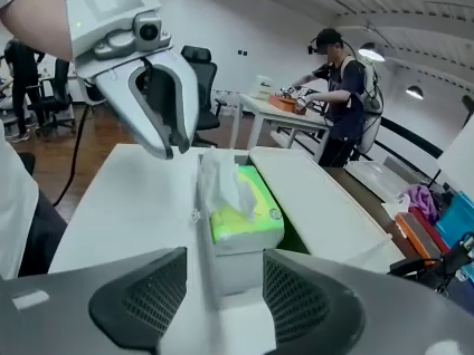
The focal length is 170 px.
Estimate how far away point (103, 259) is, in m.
0.174
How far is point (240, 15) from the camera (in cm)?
286.3
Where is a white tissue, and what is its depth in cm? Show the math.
Location: (224, 189)
Edges: (203, 198), (240, 180)
Span in the image = √((240 - 203)² + (198 - 180)²) = 41 px
Physical span ≈ 5.5 cm
Distance = focal length · physical span / span in the image = 170 · 5.5 / 41 = 22.8 cm
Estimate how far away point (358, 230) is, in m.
0.186
